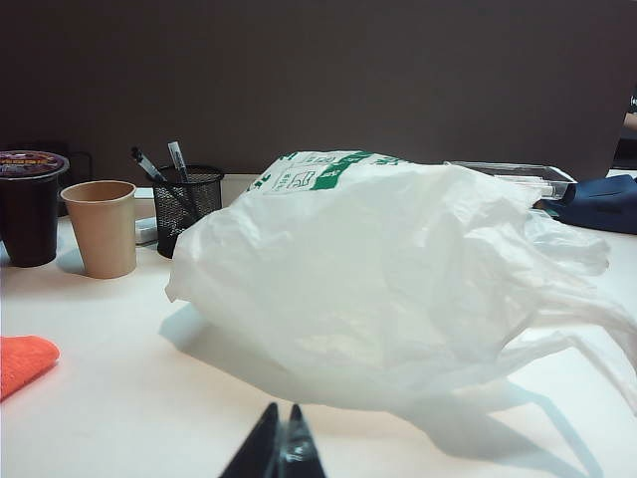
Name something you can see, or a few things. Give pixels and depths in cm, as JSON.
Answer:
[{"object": "bag", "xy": [398, 268], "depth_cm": 31.5}]

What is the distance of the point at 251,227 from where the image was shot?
34.5 centimetres

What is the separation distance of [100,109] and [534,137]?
0.722 m

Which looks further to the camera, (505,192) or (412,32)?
(412,32)

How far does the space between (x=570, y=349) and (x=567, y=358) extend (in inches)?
0.69

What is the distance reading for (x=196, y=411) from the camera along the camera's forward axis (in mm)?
330

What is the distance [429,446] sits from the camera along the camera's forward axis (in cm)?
31.1

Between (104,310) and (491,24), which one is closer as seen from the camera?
(104,310)

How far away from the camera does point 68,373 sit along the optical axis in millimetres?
360

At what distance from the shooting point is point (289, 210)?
13.42 inches

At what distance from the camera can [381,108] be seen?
742 mm

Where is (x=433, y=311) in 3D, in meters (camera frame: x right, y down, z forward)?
(0.072, 0.048, 0.306)

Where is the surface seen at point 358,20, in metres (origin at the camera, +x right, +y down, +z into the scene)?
(0.048, -0.330, 0.681)

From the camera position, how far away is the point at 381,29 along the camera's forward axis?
0.691 meters

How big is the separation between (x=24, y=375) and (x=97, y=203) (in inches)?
7.21

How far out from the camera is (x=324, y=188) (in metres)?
0.342

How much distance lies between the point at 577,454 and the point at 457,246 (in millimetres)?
170
